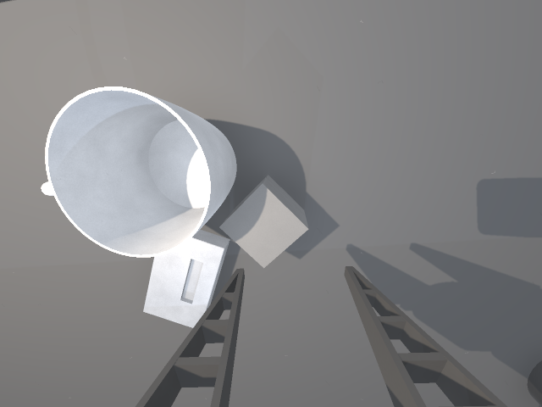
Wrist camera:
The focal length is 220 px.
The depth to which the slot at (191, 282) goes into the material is 0.5 centimeters.
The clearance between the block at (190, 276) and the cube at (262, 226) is 2.8 centimeters.
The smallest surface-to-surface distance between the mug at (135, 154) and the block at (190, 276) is 1.7 centimeters.
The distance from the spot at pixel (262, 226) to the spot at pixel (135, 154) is 13.0 centimeters.
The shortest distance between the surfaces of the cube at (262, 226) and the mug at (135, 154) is 1.0 centimeters.
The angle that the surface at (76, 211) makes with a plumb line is 0°.
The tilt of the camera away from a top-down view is 16°.
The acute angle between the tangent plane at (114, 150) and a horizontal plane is 86°.
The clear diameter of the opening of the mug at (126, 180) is 9.4 centimeters.
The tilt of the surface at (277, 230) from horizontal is 0°.
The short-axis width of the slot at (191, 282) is 1.3 centimeters.
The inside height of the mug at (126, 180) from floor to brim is 8.7 centimeters.
